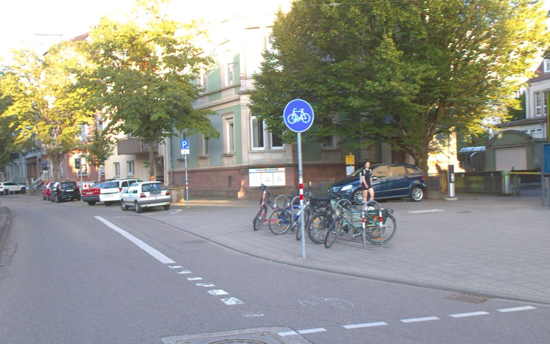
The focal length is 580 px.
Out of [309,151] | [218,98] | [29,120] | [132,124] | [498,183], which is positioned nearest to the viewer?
[498,183]

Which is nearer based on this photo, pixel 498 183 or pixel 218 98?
pixel 498 183

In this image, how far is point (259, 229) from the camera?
1637 cm

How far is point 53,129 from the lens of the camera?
194 ft

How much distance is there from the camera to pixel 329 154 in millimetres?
34396

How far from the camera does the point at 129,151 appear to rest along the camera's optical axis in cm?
4562

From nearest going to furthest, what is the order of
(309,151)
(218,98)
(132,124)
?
(132,124)
(309,151)
(218,98)

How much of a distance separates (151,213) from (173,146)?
14791mm

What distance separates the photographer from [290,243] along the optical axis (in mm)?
13600

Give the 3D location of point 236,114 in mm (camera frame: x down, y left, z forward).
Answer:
(-3265, 2282, 34662)

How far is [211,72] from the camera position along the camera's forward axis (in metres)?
37.2

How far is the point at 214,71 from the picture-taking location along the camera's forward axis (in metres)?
32.6

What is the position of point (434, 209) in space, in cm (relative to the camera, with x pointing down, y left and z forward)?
(126, -559, 2018)

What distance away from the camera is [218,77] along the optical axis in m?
36.4

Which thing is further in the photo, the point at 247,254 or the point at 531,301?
the point at 247,254

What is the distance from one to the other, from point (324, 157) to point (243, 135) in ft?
16.8

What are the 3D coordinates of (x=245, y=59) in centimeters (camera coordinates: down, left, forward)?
(-598, 162, 3230)

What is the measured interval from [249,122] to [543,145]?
54.2 feet

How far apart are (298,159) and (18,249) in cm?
2028

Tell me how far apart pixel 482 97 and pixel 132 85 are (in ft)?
61.3

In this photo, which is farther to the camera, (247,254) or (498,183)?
(498,183)

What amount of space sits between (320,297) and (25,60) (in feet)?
163

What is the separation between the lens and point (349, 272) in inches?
377
